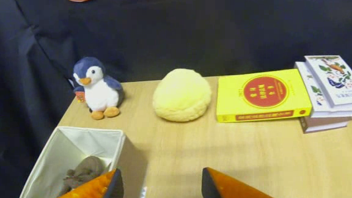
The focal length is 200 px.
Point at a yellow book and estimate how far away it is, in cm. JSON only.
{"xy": [262, 96], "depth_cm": 50.6}
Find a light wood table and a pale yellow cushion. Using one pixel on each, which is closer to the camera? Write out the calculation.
Light wood table: pixel (284, 168), depth ≈ 37.2 cm
Pale yellow cushion: pixel (183, 95), depth ≈ 51.2 cm
Comparison: 37.2 < 51.2
Answer: light wood table
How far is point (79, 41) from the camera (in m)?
0.866
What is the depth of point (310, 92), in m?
0.446
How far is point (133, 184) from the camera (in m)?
0.386
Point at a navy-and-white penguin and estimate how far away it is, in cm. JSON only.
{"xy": [97, 88], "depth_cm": 61.8}
